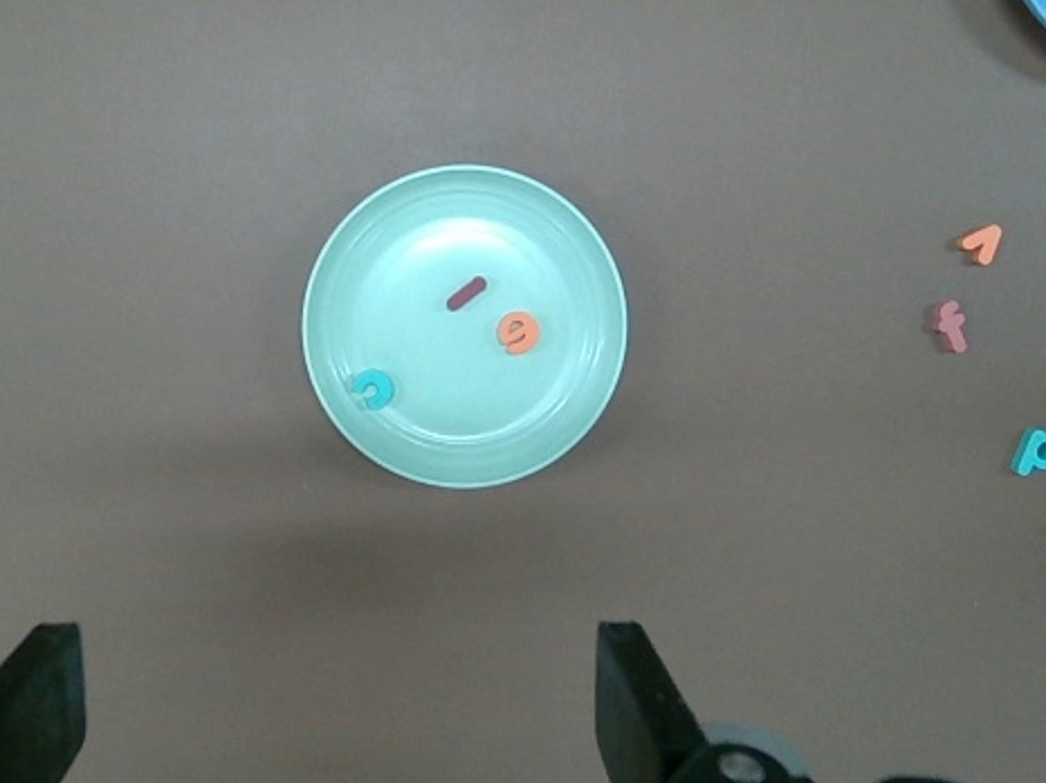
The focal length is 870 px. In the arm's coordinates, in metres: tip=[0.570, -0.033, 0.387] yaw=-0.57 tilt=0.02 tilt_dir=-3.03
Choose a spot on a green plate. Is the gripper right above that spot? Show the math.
Green plate: pixel (560, 247)
Where the gripper would land: (390, 351)
Error right in the image: about 0.106 m
Error up in the image: about 0.062 m
Image right, in the arm's axes = (cos(yaw), sin(yaw)) = (cos(-0.57), sin(-0.57)) = (0.842, -0.540)
Image up, in the arm's axes = (-sin(yaw), cos(yaw)) = (0.540, 0.842)
Move = error right * image right + error up * image up = 0.106 * (0.842, -0.540) + 0.062 * (0.540, 0.842) = (0.123, -0.005) m
Goal = tip + move = (0.570, -0.033) + (0.123, -0.005) = (0.693, -0.038) m
Distance to move = sqrt(0.123^2 + (-0.005)^2) = 0.123 m
Lined up (within 0.02 m)? 0.123 >= 0.02, so no
